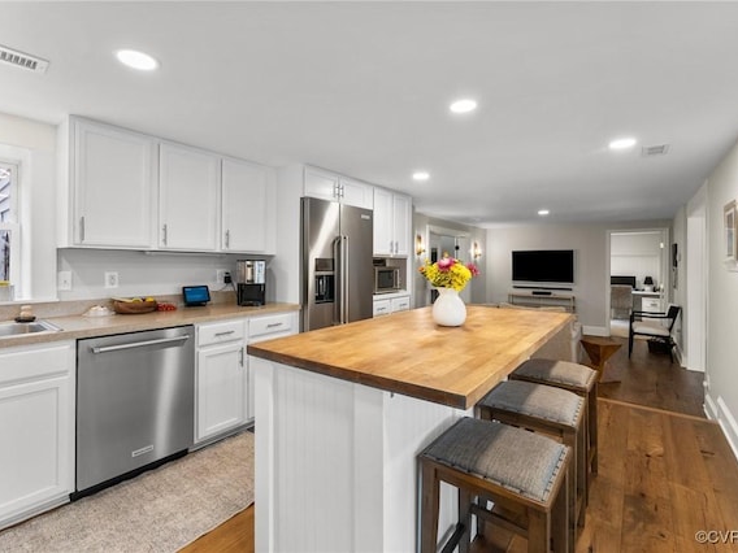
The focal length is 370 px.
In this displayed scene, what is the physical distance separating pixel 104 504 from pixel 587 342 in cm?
432

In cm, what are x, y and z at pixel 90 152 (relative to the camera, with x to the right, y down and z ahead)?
(-175, -78, 229)

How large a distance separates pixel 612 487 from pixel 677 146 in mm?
2385

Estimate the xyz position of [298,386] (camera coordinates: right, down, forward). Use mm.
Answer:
(-263, 406, 1369)

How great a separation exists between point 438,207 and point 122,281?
4.22 m

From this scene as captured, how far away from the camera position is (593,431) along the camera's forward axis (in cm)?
216

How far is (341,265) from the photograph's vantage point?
351 cm

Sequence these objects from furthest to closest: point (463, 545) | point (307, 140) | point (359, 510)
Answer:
point (307, 140) → point (463, 545) → point (359, 510)

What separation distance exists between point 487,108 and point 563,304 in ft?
22.2

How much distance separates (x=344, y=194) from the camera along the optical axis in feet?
12.1

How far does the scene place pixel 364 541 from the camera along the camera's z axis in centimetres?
118

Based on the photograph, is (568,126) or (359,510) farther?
(568,126)

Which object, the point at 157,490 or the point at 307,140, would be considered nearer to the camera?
the point at 157,490

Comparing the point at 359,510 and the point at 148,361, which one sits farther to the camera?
the point at 148,361

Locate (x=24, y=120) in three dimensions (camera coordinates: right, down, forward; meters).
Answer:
(-2.16, -0.98, 2.28)

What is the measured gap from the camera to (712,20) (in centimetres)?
137

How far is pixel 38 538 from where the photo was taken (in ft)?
5.61

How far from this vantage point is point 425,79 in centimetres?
182

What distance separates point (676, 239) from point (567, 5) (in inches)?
245

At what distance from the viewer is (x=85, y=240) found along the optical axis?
7.52ft

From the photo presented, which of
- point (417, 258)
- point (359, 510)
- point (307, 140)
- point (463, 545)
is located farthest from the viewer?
point (417, 258)

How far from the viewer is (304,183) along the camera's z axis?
3275 millimetres

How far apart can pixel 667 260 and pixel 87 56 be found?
8781 millimetres
